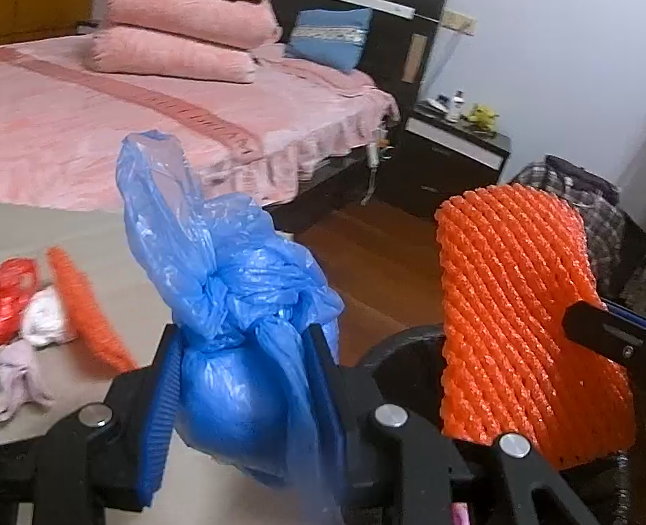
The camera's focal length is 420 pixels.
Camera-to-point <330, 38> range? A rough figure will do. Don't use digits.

one thousand eight hundred thirty-seven millimetres

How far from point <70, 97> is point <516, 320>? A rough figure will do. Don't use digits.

one thousand one hundred eighty-two millimetres

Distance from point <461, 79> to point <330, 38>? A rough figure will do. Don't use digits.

six hundred ninety-one millimetres

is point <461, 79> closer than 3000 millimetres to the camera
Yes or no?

yes

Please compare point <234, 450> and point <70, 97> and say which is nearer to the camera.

point <234, 450>

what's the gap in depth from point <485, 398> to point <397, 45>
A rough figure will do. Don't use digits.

one thousand seven hundred sixty-three millimetres

